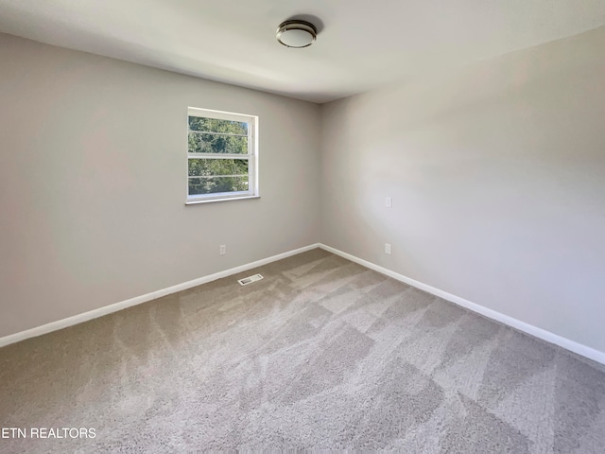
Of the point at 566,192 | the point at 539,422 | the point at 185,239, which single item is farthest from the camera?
the point at 185,239

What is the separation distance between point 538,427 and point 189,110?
366cm

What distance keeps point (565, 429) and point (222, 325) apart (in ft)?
7.48

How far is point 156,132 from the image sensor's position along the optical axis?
253cm

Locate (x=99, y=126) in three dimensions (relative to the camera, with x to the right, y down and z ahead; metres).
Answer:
(-1.73, -0.86, 2.23)

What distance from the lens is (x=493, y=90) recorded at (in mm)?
2203

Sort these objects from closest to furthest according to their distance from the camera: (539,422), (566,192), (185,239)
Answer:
(539,422), (566,192), (185,239)

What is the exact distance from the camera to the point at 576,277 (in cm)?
195

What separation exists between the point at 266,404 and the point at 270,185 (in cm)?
257

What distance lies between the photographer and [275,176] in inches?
140

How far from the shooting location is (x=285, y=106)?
352cm

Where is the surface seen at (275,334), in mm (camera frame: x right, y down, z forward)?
(-223, 890, 2164)

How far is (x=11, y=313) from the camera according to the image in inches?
79.3

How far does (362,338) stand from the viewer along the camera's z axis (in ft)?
6.93

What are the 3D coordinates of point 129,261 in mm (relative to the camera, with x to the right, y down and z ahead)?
(-1668, 334, 2523)

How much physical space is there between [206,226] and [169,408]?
6.17 ft

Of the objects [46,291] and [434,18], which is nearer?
[434,18]

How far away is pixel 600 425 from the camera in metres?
1.41

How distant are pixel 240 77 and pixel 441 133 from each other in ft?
6.97

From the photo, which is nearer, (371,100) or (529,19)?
(529,19)

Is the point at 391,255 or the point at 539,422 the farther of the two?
the point at 391,255

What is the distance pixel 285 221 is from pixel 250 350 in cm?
208

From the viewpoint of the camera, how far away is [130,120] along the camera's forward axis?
93.5 inches
